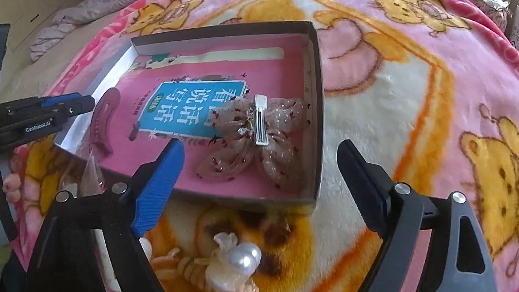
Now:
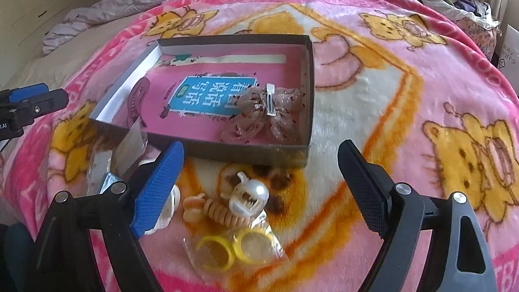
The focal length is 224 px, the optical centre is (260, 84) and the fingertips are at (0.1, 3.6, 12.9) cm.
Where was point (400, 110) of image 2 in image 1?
[433, 120]
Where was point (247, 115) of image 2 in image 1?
[228, 145]
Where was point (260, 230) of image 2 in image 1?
out of view
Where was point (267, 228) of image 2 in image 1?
out of view
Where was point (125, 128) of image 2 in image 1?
[84, 159]
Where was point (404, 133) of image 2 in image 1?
[440, 153]
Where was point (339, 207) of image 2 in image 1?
[356, 268]
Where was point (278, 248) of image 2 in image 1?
out of view
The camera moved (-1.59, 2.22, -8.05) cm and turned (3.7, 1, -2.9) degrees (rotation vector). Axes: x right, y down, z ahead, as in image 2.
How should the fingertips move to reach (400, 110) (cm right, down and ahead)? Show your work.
Match in image 1: (433, 120)
Lens distortion: too large to triangulate
Depth by eye: about 25.7 cm
Right of the camera: about 18.8 cm
Down from the camera: about 3.5 cm
From the fingertips = (right, down, depth) - fingertips = (18.8, 3.5, 25.7) - (0.1, 3.6, 12.9) = (18.7, -0.1, 12.8) cm
If I closed now, would that point be between the fingertips? no
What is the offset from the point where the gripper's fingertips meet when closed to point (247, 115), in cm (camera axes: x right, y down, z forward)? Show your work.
Match in image 1: (228, 145)
Lens distortion: small
With the camera's turn undone = (228, 145) rotated by (-3.7, -1, 2.9) degrees = (220, 159)
Parallax in y = 159 - 115 = 44 px
Pixels from centre = 159 - 84 = 75 px
Depth = (focal length * move down - pixels from centre * move ahead) / parallax = (224 * 2.22 - 75 * (-8.05)) / 44 = (497.28 - (-603.75)) / 44 = 1101.03 / 44 = 25.0 cm
Right of the camera = (x - centre x) * depth / focal length = (247 - 260) * 25.0 / 224 = -1.5 cm
Down from the camera = (y - centre y) * depth / focal length = (115 - 84) * 25.0 / 224 = 3.5 cm
From the fingertips = (right, down, depth) - fingertips = (-1.5, 3.5, 25.0) - (0.1, 3.6, 12.9) = (-1.6, -0.1, 12.1) cm
If I closed now, would that point be between the fingertips? no
